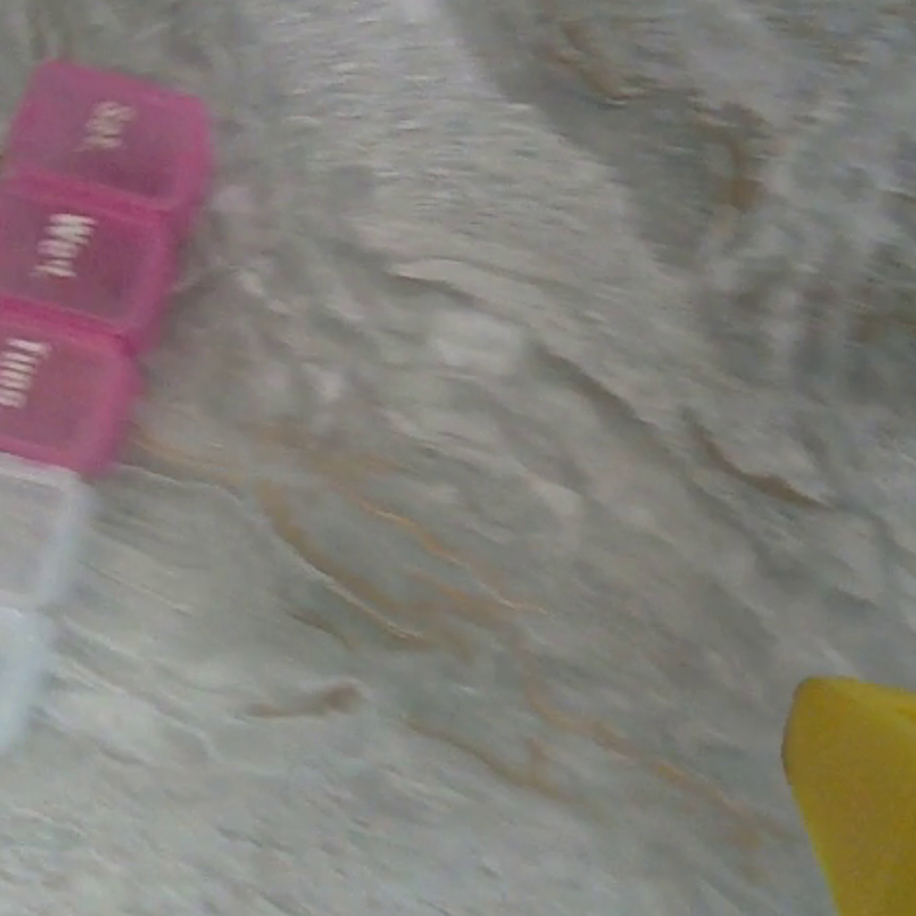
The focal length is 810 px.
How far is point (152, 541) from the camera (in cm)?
18.2
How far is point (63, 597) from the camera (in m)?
0.178
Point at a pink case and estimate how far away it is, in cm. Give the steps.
Position in the image: (13, 385)
Edges: (7, 452), (41, 323)
Size in the image = sqrt((41 - 7)^2 + (452 - 323)^2) = 133 px
Real size ≈ 2.7 cm
Distance from the camera = focal length * real size / size in the image = 810 * 2.7 / 133 = 16.4 cm
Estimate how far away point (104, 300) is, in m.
0.169
